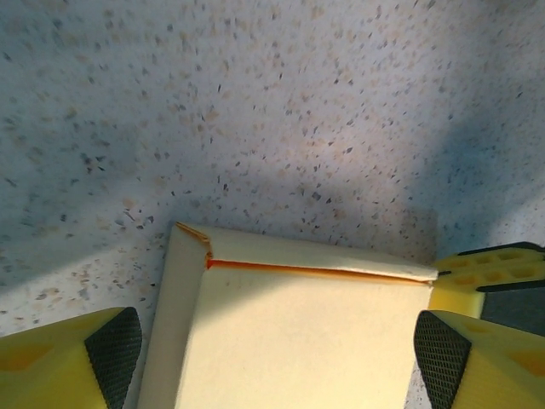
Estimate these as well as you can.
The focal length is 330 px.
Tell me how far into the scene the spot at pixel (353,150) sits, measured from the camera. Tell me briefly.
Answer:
The distance between the lens and the spot at pixel (353,150) is 16.1 centimetres.
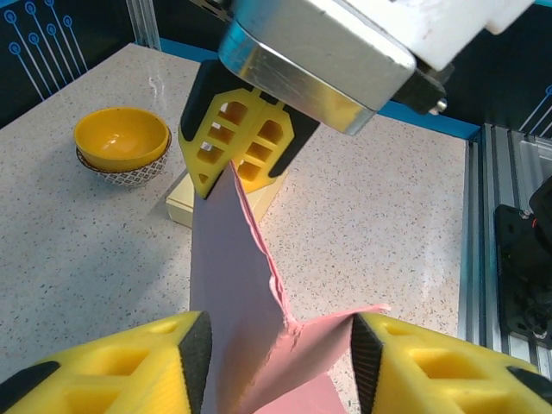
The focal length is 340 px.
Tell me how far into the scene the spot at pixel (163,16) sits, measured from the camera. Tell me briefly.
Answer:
The distance between the lens and the spot at pixel (163,16) is 71.7 centimetres.
